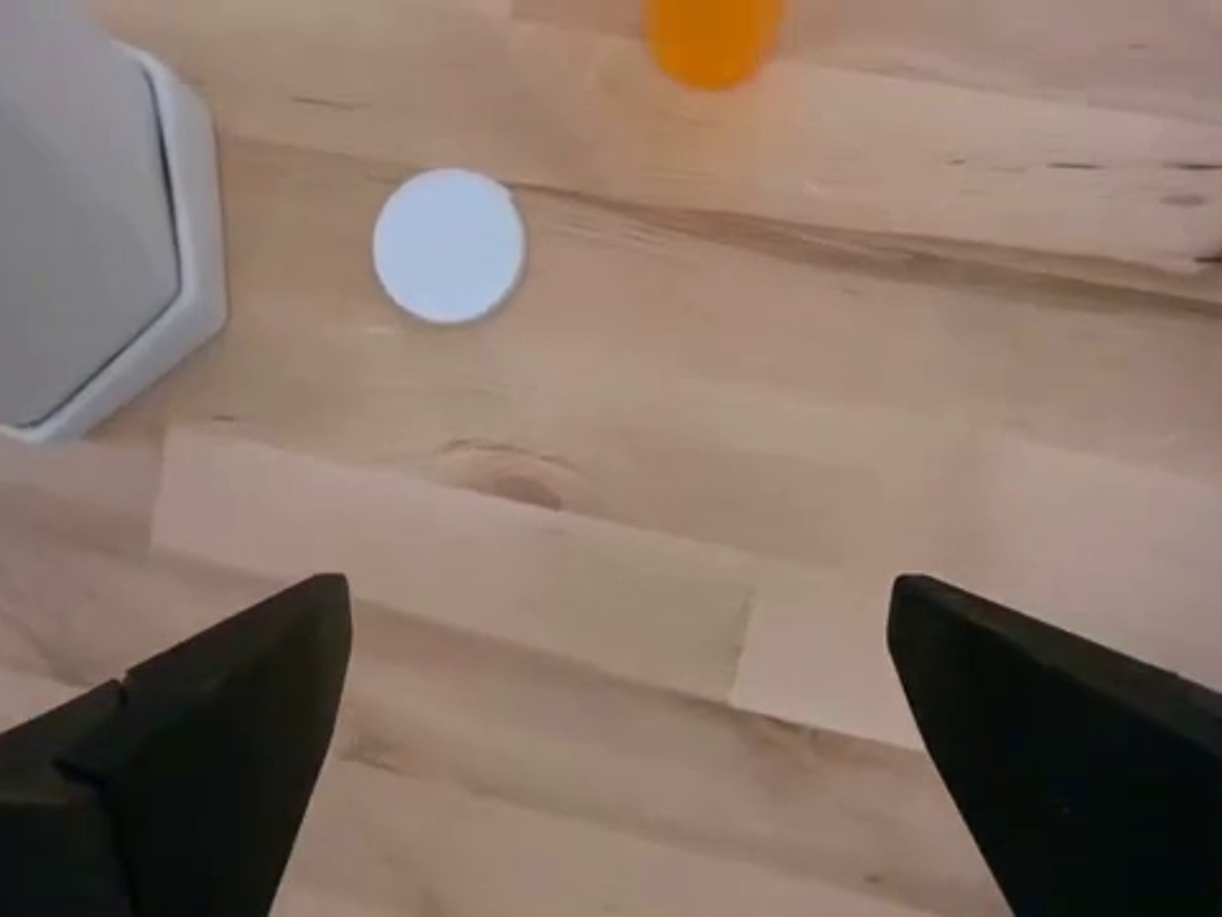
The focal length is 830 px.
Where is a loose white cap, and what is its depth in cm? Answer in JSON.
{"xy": [449, 248], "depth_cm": 24.6}
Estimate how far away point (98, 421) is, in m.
0.261
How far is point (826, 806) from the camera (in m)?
0.242
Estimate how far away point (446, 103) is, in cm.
24.8
